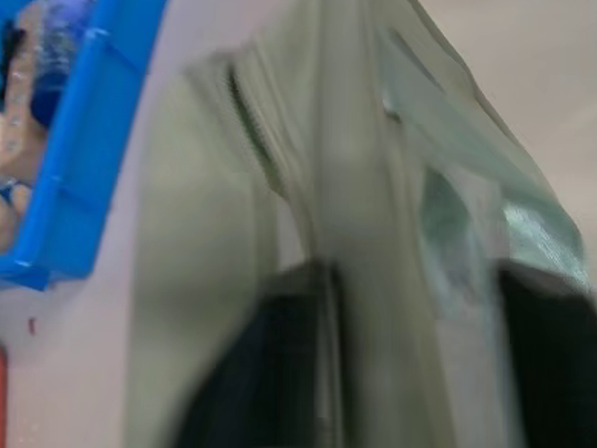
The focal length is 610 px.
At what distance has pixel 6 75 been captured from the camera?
58.6cm

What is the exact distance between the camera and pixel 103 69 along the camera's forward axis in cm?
47.4

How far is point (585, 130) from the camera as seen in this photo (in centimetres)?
26.3

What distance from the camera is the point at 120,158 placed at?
0.482 m

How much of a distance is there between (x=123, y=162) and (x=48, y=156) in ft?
0.202

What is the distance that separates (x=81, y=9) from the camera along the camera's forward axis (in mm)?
549

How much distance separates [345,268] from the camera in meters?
0.104

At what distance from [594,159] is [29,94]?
1.485 feet

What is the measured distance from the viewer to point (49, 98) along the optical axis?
504 mm

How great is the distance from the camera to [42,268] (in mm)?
428

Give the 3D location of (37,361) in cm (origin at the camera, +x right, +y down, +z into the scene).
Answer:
(-18.8, 10.0, 45.3)

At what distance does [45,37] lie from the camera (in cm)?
53.1

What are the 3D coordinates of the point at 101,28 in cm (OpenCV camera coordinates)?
(-14.5, -14.6, 47.2)

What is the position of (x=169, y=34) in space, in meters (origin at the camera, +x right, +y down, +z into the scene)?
(-0.108, -0.160, 0.530)
